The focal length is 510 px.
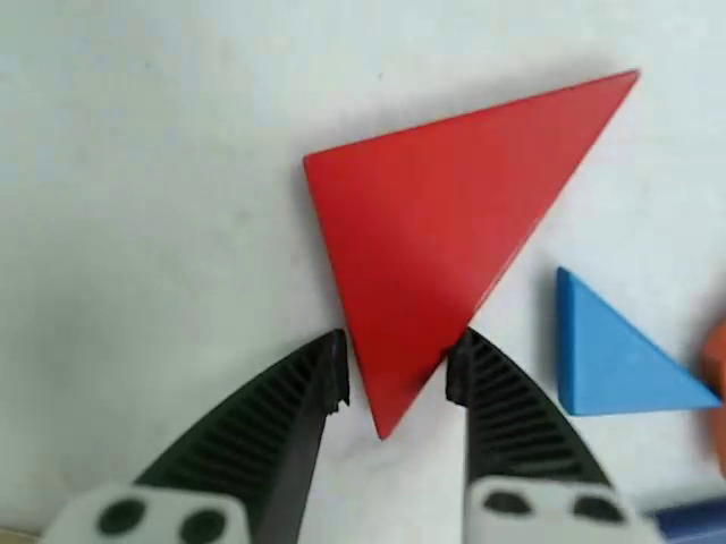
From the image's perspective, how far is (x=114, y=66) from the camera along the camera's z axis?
0.12 metres

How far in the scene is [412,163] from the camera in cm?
11.4

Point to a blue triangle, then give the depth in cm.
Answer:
[613, 362], 12.6 cm

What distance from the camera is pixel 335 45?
117 mm

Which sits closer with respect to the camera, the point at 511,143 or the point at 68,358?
the point at 511,143

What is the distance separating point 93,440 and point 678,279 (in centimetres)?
16.5

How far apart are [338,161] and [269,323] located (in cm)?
4.9

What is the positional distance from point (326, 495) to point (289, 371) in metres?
0.06

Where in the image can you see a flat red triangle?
[454, 215]

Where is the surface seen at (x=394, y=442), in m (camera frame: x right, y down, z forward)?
(0.011, 0.050, 0.146)

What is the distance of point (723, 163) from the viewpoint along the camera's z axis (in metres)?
0.12

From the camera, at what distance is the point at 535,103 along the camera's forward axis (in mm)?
109

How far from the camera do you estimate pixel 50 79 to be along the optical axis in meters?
0.12

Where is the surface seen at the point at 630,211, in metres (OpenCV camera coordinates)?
(0.066, -0.013, 0.124)

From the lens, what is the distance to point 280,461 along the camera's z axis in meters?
0.09

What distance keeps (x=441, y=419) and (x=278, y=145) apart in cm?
8.6

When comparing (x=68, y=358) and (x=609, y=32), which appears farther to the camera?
(x=68, y=358)

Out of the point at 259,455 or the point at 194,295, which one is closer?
the point at 259,455

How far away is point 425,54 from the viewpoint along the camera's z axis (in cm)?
11.6
